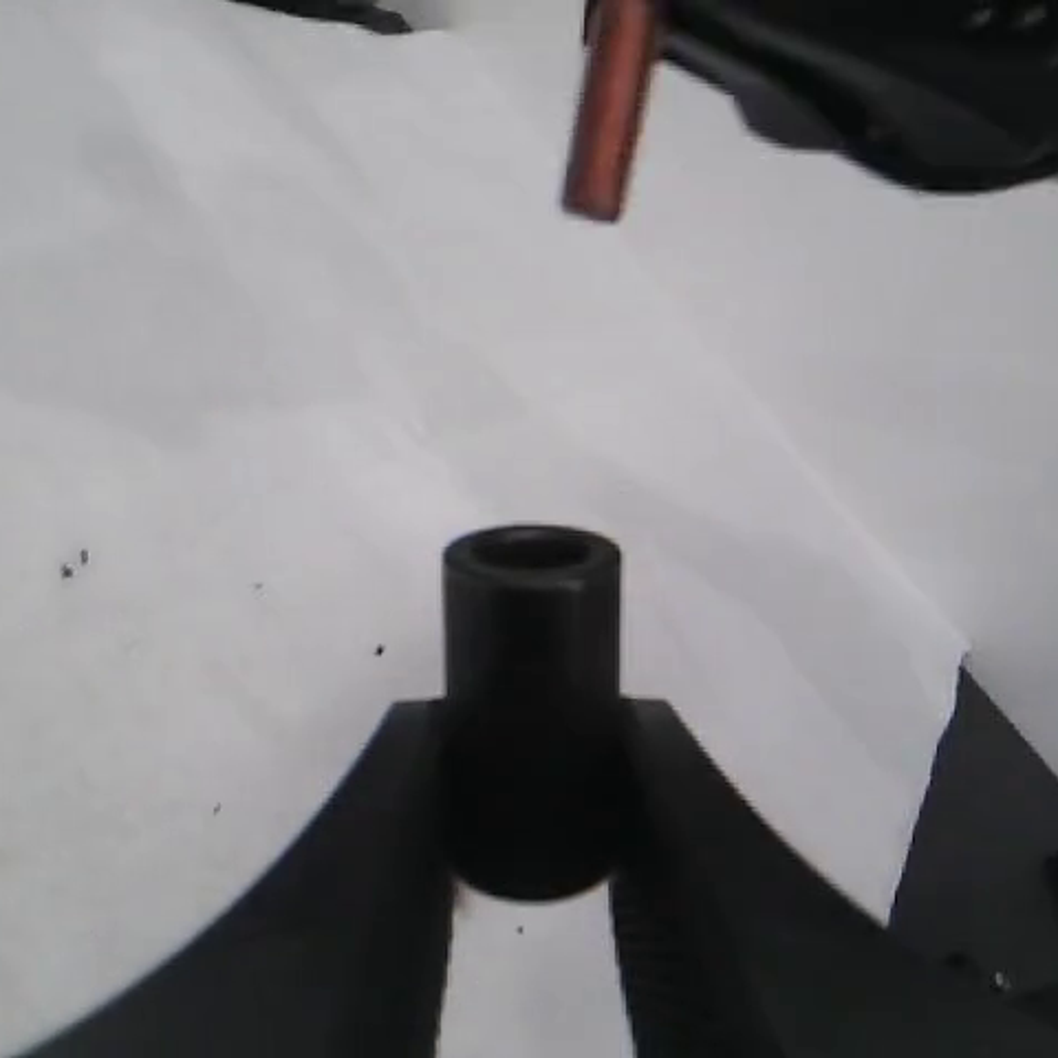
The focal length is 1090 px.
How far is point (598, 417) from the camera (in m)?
0.598
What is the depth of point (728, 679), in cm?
51.5
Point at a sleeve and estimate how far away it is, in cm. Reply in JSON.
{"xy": [536, 649], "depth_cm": 10.3}
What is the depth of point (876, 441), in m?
0.728
